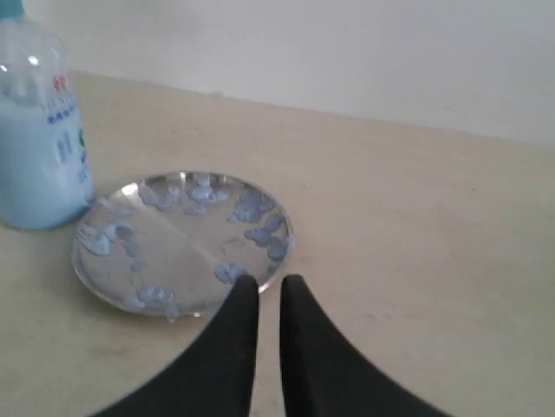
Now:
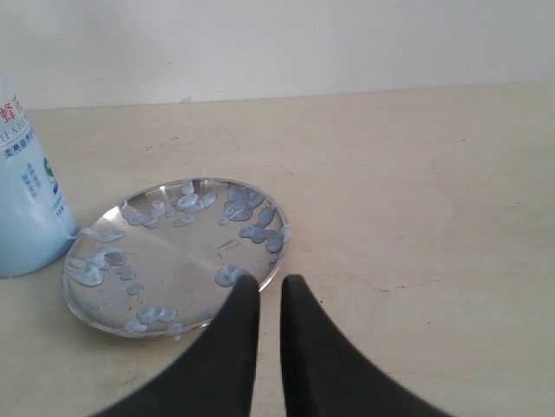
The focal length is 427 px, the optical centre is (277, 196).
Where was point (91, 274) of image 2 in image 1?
[100, 244]
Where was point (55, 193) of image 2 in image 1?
[82, 162]
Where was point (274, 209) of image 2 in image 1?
[282, 218]
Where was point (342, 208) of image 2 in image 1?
[347, 229]
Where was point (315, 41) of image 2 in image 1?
[351, 63]
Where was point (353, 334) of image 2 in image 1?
hidden
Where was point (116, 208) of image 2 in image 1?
[134, 185]
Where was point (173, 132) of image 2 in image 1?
[199, 122]
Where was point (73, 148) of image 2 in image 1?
[100, 117]
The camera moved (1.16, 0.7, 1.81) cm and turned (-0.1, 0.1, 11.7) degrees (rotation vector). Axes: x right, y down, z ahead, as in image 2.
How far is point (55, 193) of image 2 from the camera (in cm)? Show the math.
Same point in image 1: (82, 162)
Lens distortion: small
Without the rotation = (82, 162) rotated by (0.1, -0.1, -11.7) degrees = (78, 202)
Shift in x = 78 − 55 = 23 px
Pixels from centre = 78 − 277 = -199 px
Depth = (focal length × move right − pixels from centre × move ahead) / shift = (427 × 1.16 − (-199) × 1.81) / 23 = (495.32 − (-360.19)) / 23 = 855.51 / 23 = 37.2 cm
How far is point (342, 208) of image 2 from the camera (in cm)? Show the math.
Same point in image 1: (347, 229)
Lens distortion: small
Without the rotation = (347, 229) rotated by (0.1, -0.1, -11.7) degrees = (351, 213)
Shift in x = 351 − 342 = 9 px, too small to triangulate
Depth ≈ 43.5 cm
